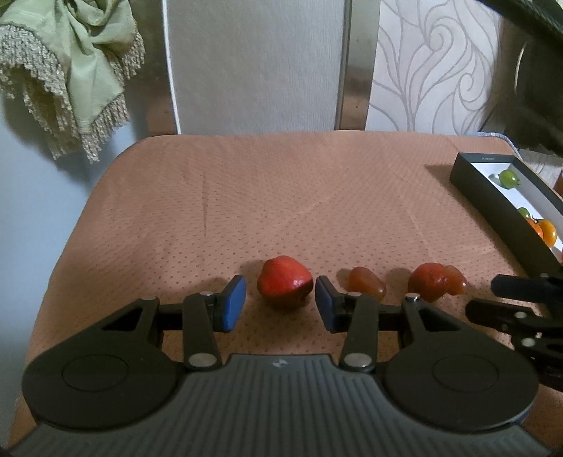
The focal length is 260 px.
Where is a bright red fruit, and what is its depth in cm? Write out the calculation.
Pixel: (284, 285)
Edge pixels: (270, 305), (298, 261)
Size in the image = √((298 − 270)² + (305 − 261)²) = 52 px
Physical size ≈ 3.3 cm
Distance = focal length × physical size / size in the image = 260 × 3.3 / 52 = 16.5 cm
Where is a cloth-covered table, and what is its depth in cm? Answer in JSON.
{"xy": [246, 197], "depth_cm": 25.9}
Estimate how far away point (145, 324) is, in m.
0.074
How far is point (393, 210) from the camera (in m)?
0.248
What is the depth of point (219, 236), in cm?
21.8
